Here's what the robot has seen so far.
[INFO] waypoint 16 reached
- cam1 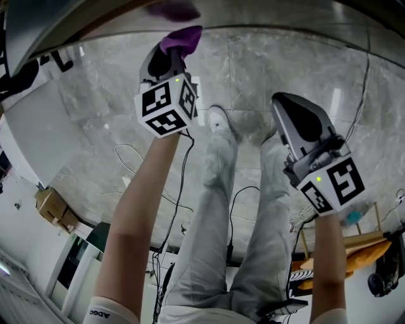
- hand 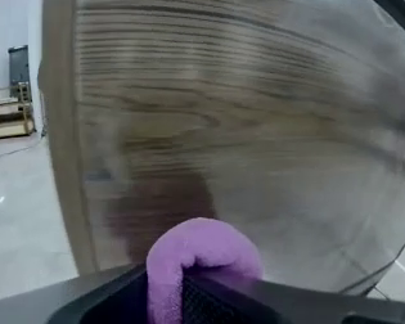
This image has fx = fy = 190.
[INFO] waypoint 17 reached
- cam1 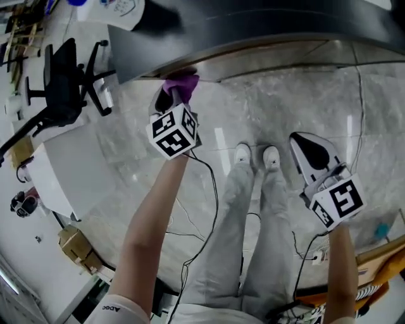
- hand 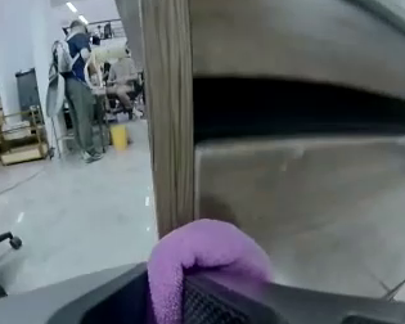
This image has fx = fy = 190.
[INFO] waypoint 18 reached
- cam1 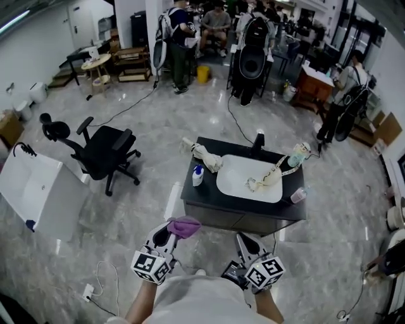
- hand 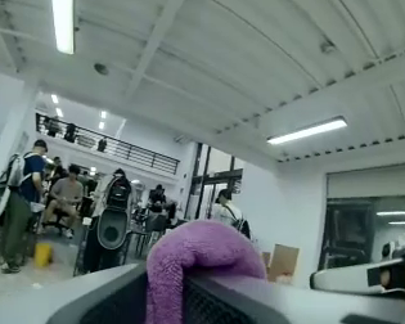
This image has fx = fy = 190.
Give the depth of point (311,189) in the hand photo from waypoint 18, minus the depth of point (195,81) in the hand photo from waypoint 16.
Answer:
393.3 centimeters
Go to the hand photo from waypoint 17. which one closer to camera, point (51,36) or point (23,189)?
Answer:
point (23,189)
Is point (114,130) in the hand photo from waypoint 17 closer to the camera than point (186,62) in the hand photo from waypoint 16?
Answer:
no
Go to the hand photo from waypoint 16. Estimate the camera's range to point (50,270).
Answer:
46.4 centimeters
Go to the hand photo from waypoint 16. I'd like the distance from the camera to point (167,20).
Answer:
8.3 centimeters
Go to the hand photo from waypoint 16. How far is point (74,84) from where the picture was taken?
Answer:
7.9 centimeters
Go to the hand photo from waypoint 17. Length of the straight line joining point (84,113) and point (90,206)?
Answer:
113.5 centimeters
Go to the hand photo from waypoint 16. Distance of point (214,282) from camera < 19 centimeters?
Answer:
yes
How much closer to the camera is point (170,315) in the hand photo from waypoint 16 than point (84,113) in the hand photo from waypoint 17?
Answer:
167.5 centimeters
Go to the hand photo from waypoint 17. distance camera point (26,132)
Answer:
204.6 centimeters
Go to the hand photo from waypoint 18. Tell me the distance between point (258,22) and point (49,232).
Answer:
407.3 centimeters
